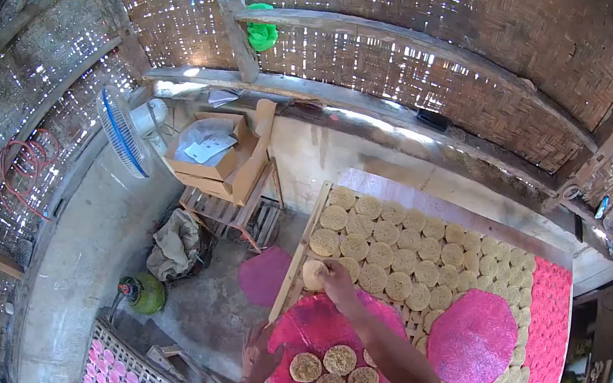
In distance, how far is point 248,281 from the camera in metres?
1.252

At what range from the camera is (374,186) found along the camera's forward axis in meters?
0.792

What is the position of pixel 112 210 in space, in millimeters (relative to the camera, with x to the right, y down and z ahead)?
(-1004, 81, 988)

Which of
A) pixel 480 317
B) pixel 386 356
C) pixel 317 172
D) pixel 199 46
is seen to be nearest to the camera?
pixel 386 356

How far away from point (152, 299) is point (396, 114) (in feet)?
4.678

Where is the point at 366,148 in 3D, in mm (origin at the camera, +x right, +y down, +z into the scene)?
(216, -156, 868)

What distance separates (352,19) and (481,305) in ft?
2.916

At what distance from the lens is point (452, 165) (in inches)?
30.80

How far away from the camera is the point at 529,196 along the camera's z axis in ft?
2.203

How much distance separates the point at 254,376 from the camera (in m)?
0.398

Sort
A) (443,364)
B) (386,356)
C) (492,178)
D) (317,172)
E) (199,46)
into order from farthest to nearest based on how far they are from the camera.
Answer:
(317,172) → (199,46) → (492,178) → (443,364) → (386,356)

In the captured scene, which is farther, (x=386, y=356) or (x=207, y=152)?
(x=207, y=152)

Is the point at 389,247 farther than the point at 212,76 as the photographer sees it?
No

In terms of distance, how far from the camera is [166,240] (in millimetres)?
1234

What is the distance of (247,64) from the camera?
0.764m

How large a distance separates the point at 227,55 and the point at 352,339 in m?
1.049

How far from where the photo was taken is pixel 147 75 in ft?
2.945

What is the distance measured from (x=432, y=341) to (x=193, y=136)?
1097mm

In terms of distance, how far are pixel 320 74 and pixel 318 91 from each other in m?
0.077

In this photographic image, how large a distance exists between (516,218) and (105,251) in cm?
194.5

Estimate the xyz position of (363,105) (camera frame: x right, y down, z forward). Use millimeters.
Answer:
(189, -283, 767)

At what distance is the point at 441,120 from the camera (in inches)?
28.70

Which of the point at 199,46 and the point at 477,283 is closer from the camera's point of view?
the point at 477,283
